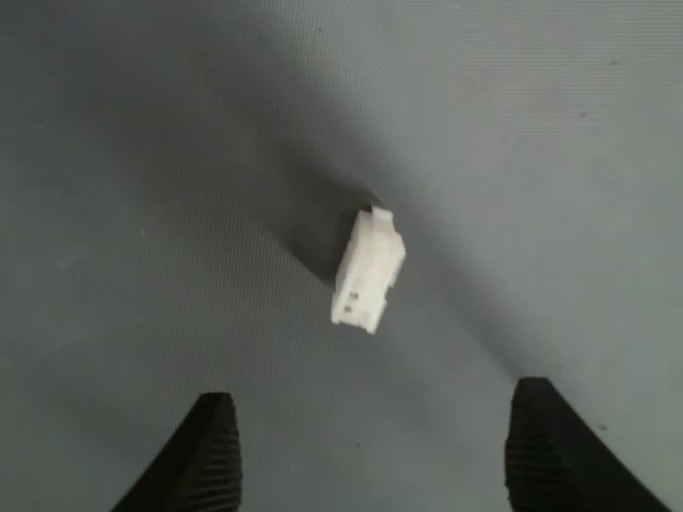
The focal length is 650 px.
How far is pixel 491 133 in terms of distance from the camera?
0.171m

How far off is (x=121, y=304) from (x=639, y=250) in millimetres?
149

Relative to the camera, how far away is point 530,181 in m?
0.177

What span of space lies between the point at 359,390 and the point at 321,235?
0.175 ft

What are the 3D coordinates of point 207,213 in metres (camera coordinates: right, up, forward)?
(-0.037, 0.012, 0.179)

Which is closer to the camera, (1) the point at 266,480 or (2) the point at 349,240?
(2) the point at 349,240

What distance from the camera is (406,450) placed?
0.211 metres

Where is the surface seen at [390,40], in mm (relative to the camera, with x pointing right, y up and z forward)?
(12, 54, 162)

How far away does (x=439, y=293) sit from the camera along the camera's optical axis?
189 millimetres

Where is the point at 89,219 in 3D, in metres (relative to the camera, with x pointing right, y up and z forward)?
(-0.069, 0.010, 0.179)

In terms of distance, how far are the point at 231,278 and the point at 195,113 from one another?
48mm

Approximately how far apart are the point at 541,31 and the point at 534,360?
95 mm

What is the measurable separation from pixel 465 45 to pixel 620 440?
135 mm

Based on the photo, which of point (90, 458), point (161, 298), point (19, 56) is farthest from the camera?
point (90, 458)

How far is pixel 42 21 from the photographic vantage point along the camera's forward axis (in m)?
0.159

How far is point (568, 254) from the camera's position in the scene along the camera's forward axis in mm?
185

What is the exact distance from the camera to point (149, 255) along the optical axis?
0.602ft

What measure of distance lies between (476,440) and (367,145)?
10.3 cm

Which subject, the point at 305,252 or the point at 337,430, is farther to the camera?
the point at 337,430

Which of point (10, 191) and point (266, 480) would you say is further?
point (266, 480)

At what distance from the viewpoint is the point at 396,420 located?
20.7 cm

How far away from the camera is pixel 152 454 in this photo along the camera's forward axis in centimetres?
21.1

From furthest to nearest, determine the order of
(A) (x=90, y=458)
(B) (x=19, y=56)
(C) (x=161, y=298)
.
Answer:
(A) (x=90, y=458) > (C) (x=161, y=298) > (B) (x=19, y=56)
